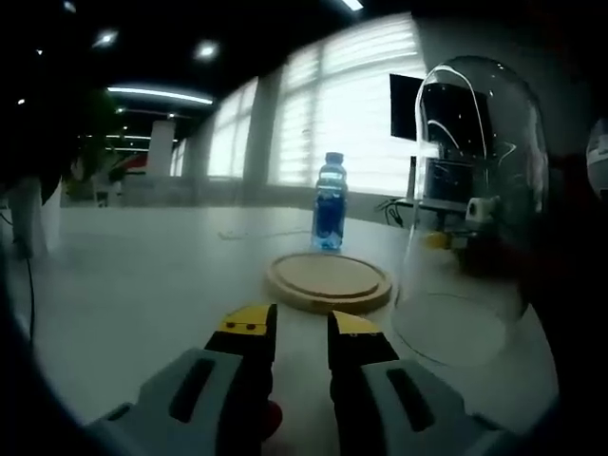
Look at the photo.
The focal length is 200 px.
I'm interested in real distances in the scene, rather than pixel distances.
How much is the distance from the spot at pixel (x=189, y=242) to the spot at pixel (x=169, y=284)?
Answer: 20.8cm
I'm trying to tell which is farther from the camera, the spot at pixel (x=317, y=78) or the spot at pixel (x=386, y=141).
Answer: the spot at pixel (x=317, y=78)
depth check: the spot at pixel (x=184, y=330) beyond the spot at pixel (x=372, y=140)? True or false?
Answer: false
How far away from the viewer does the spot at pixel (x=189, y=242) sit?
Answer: 38.3cm
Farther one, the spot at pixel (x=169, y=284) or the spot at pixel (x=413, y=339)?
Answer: the spot at pixel (x=169, y=284)
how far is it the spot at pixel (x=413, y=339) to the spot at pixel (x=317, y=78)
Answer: 225.5cm
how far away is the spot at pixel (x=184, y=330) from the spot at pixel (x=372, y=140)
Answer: 155.6cm
